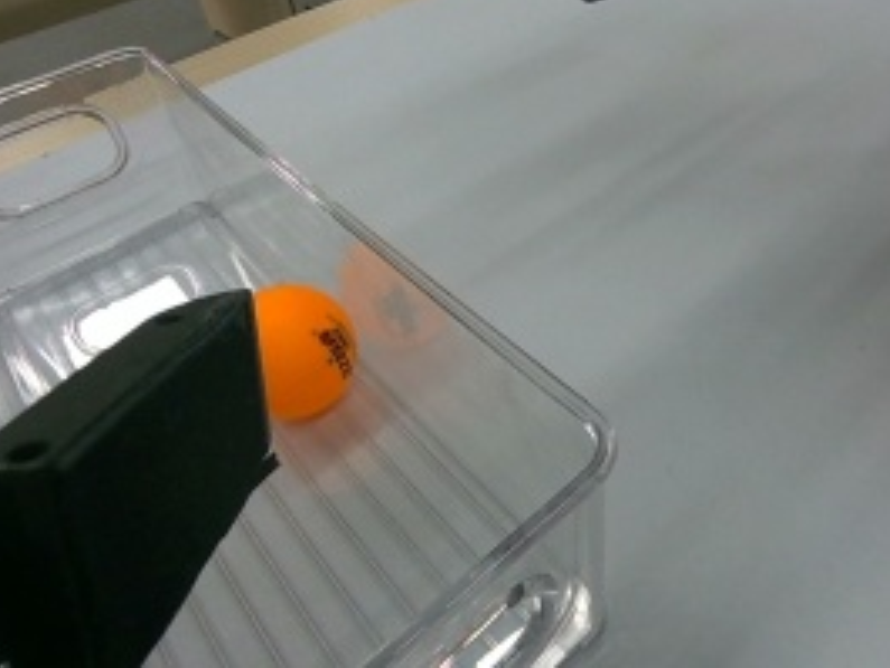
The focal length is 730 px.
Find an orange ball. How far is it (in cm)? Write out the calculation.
Pixel: (303, 350)
Edge pixels: (299, 288), (319, 417)
Apparent size = sqrt((319 - 299)^2 + (417 - 288)^2) = 131 px
Real size: about 4.0 cm
Distance = focal length * real size / apparent size = 730 * 4.0 / 131 = 22.3 cm
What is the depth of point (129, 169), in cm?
30.2
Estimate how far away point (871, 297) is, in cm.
25.9
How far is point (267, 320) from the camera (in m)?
0.210
